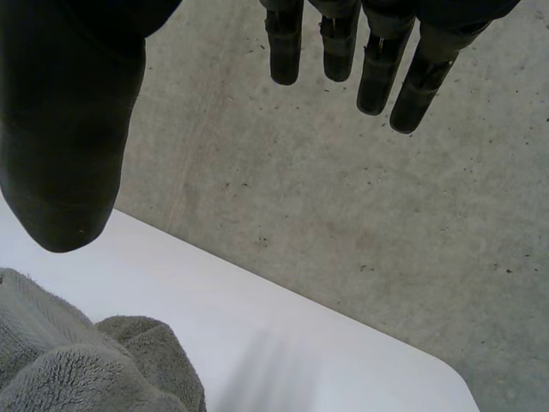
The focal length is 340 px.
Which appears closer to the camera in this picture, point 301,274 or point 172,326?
point 172,326

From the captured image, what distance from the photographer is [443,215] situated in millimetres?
609

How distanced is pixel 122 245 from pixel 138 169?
0.19 m

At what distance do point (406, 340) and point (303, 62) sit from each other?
0.57 m

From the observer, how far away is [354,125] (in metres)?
0.62

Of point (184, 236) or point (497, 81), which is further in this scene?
point (184, 236)

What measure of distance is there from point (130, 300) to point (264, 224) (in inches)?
11.72

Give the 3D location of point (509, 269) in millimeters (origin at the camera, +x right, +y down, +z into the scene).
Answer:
(425, 118, 598)

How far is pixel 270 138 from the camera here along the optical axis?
659 millimetres

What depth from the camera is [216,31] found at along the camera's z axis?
0.65 meters

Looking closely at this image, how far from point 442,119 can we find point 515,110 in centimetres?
11.2

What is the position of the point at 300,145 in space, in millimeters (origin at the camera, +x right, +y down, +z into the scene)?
(56, -110, 648)

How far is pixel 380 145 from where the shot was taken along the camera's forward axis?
0.61 metres

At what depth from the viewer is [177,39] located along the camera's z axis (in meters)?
0.67

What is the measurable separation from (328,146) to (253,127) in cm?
15.2

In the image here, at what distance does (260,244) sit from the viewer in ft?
2.29

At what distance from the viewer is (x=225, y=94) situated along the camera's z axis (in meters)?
0.67

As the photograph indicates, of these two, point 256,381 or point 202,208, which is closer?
point 256,381

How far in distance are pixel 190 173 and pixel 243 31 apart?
0.975ft

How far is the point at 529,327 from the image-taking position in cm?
60.6

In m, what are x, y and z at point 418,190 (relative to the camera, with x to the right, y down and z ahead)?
(0.266, -0.022, 0.612)
